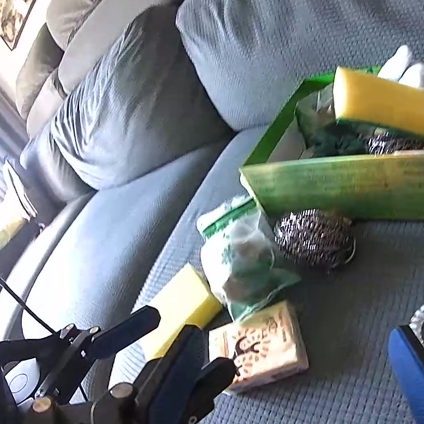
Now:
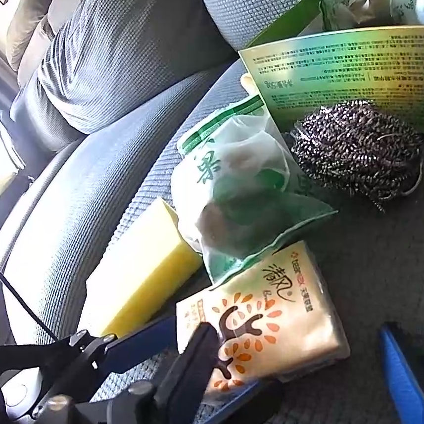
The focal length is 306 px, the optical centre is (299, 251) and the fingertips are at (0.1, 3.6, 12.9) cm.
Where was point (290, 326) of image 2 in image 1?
[274, 349]
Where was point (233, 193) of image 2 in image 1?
[243, 270]
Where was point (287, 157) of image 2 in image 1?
[272, 247]
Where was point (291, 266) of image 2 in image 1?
[277, 315]
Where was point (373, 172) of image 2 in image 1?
[320, 253]
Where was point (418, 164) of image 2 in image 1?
[351, 245]
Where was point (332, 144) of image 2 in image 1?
[296, 240]
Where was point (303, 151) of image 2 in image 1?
[281, 242]
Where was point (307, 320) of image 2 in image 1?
[283, 346]
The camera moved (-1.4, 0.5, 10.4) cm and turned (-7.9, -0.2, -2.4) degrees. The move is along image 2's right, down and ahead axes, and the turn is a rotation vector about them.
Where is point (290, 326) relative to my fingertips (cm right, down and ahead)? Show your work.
Match in image 1: (274, 349)
Lens distortion: too large to triangulate
Estimated depth ≈ 11.7 cm
Right of the camera = (x − centre x) × depth / focal length = (290 − 299) × 11.7 / 306 = -0.3 cm
Down from the camera = (y − centre y) × depth / focal length = (326 − 251) × 11.7 / 306 = 2.9 cm
Offset = (right, down, depth) − fingertips = (-0.3, 2.9, 11.7) − (0.1, 3.6, 12.9) = (-0.4, -0.7, -1.2) cm
Would closing now pinch that exact spot? maybe
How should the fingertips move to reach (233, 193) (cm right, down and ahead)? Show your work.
Match in image 1: (243, 270)
Lens distortion: too large to triangulate
Estimated depth ≈ 12.6 cm
Right of the camera = (x − centre x) × depth / focal length = (233 − 299) × 12.6 / 306 = -2.7 cm
Down from the camera = (y − centre y) × depth / focal length = (193 − 251) × 12.6 / 306 = -2.4 cm
Offset = (right, down, depth) − fingertips = (-2.7, -2.4, 12.6) − (0.1, 3.6, 12.9) = (-2.8, -6.0, -0.3) cm
Would closing now pinch that exact spot? no
